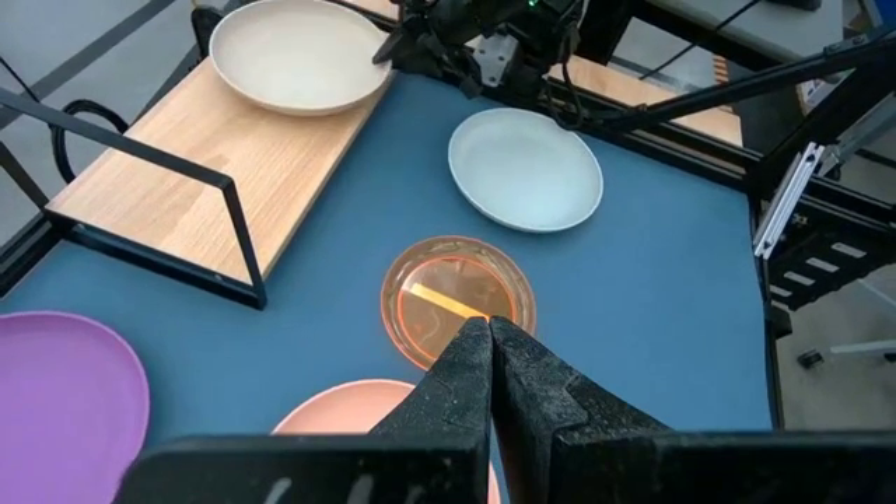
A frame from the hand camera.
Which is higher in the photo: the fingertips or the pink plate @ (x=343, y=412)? the fingertips
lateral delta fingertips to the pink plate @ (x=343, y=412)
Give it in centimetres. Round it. left: 10 centimetres
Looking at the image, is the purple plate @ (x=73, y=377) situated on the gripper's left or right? left
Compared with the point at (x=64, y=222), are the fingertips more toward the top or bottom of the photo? bottom
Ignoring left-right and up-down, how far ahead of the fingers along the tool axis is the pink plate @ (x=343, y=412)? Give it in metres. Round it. 0.22 metres
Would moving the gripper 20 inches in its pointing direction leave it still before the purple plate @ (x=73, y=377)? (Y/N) N
